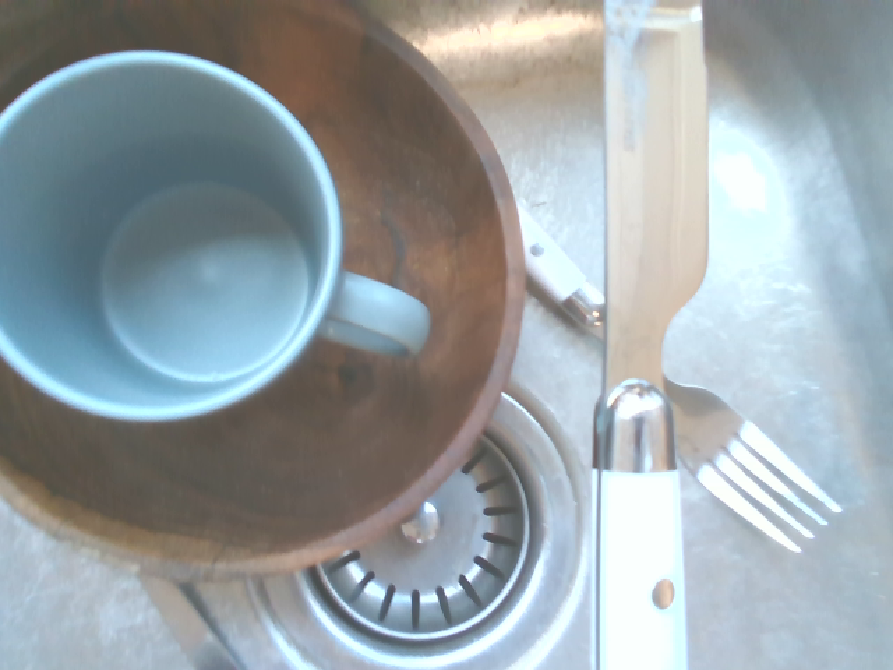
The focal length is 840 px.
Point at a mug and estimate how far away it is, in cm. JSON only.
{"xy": [168, 239], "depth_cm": 28.3}
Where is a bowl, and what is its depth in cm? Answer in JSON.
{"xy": [448, 363], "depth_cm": 28.3}
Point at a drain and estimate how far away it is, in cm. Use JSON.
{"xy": [419, 572], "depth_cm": 29.6}
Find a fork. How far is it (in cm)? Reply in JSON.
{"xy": [752, 476], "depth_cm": 29.5}
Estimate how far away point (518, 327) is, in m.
0.258
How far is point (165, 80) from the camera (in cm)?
21.8
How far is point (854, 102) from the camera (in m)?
0.283
